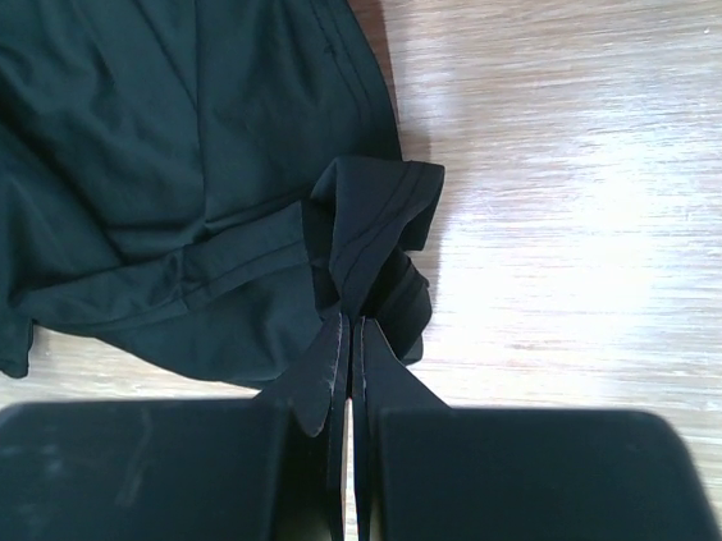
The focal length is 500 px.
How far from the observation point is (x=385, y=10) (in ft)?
0.80

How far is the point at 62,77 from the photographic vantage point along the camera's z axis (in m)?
0.30

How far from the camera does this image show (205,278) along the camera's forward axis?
1.066 ft

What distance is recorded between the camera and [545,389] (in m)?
0.30

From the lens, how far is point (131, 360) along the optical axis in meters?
0.38

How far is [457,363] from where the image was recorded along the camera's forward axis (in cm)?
30.7

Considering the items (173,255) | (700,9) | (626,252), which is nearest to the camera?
(700,9)

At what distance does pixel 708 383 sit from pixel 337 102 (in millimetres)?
254

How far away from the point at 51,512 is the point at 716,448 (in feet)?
1.15

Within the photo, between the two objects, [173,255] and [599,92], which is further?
[173,255]

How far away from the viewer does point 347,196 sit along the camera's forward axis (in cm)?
21.0

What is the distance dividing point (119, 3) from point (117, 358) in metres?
0.24

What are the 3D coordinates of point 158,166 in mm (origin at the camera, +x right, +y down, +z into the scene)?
(-129, -66, 318)

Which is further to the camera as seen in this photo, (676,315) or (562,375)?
(562,375)

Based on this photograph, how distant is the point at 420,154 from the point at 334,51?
0.07m

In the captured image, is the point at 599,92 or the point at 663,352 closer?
the point at 599,92

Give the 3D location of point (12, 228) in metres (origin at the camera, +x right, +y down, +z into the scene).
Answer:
(-0.248, -0.030, 0.353)

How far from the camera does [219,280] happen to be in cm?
32.2

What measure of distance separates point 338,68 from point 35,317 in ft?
0.97

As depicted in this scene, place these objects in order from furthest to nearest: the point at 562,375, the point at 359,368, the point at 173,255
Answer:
1. the point at 173,255
2. the point at 562,375
3. the point at 359,368

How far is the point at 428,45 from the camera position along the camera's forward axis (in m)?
0.24

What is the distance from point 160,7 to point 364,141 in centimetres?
13.3

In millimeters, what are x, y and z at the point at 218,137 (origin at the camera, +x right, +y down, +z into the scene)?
(-83, -77, 290)
